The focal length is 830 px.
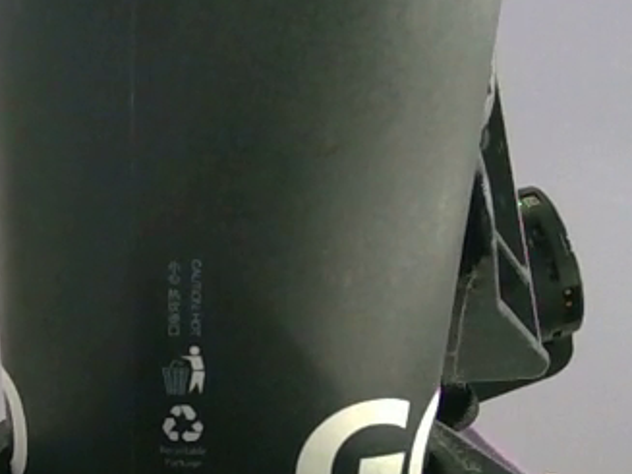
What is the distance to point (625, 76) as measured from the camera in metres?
0.690

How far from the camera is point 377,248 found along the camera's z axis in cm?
10.3

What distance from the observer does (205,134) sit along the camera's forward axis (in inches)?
3.76

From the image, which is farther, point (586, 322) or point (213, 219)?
point (586, 322)

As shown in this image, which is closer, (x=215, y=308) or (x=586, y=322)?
(x=215, y=308)

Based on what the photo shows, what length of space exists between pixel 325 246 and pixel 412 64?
0.024 metres

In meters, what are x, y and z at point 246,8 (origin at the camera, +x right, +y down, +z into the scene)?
(-0.008, -0.025, 0.094)

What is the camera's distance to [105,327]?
0.327 feet

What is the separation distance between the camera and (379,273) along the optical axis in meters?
0.104

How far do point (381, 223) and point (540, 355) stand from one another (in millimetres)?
88

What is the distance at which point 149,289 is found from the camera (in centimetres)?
9.8

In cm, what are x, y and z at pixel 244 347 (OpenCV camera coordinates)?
(-0.9, 1.3, 9.9)

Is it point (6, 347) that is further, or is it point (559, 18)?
point (559, 18)

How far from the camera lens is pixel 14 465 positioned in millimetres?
116

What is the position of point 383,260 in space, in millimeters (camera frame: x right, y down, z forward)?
(8, 3, 104)

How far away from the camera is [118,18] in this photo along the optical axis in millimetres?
95

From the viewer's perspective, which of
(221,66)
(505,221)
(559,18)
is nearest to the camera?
(221,66)

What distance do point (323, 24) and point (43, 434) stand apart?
0.207 ft

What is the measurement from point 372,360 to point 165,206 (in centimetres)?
3.2

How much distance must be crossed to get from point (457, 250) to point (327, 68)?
35 millimetres

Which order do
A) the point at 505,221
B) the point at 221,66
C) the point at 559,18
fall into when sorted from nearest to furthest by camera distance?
the point at 221,66 < the point at 505,221 < the point at 559,18

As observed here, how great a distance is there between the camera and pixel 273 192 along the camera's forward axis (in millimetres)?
97
